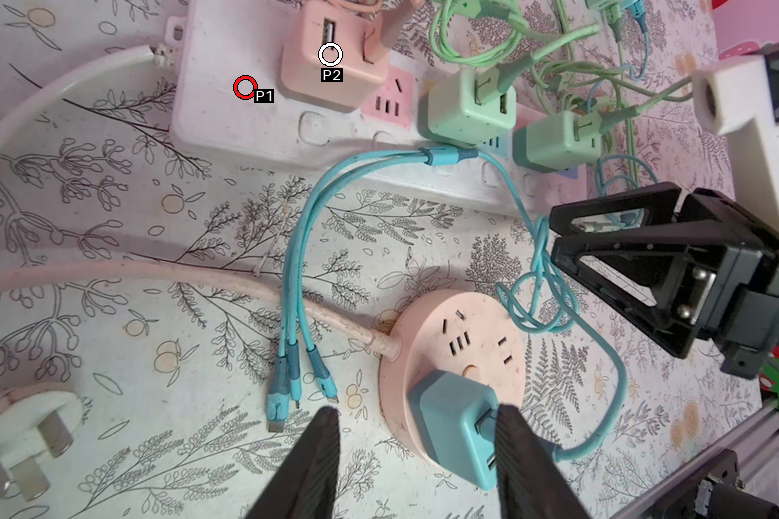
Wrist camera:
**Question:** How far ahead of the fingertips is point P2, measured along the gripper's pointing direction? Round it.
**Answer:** The axial distance from the jaws to point P2 is 11 cm.

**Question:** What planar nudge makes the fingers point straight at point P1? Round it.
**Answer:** To aim the arm at point P1, jog it 8 cm left and 5 cm up.

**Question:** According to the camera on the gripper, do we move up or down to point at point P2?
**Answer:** From the wrist cam's viewpoint, getting the tool on point P2 means going up.

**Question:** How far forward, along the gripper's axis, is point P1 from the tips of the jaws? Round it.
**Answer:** Along where the gripper points, the separation between its tips and point P1 is 12 cm.

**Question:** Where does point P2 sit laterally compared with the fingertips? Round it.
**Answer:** Compared with the fingertips, point P2 sits off to the side by 3 cm left.

